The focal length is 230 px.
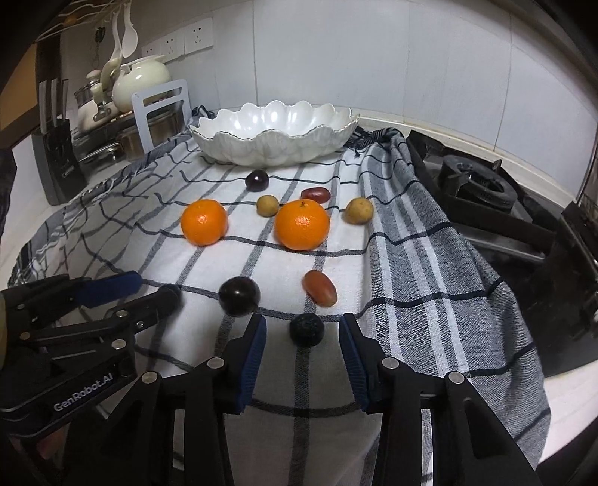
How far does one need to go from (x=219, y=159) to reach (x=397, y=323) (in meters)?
0.314

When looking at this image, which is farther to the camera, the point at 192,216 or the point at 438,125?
the point at 438,125

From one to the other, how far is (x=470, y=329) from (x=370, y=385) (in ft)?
0.373

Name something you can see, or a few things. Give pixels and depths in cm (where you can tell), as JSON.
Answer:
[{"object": "cream teapot", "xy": [140, 84]}, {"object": "gas hob", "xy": [478, 183]}, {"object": "knife block", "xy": [56, 161]}, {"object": "reddish oblong fruit", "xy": [320, 288], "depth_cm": 15.5}, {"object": "dark plum", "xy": [239, 295], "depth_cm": 14.1}]

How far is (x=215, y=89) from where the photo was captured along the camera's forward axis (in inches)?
17.19

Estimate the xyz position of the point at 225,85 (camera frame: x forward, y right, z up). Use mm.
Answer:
(427, -190, 420)

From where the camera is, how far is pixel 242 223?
0.226m

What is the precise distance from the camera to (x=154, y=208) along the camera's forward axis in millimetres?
249

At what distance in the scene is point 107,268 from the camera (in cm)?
17.6

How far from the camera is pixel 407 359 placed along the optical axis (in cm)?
11.8

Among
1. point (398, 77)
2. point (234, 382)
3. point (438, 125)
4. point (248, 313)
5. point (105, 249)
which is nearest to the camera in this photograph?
point (234, 382)

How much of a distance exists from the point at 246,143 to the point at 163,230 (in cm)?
14.1

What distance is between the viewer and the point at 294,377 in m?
0.123

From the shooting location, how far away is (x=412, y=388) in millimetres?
58

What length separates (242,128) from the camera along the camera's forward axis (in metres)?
0.405

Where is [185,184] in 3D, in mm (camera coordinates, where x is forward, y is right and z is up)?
(296, -172, 106)

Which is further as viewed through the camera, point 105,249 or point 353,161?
point 353,161

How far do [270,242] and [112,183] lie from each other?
15.54 inches
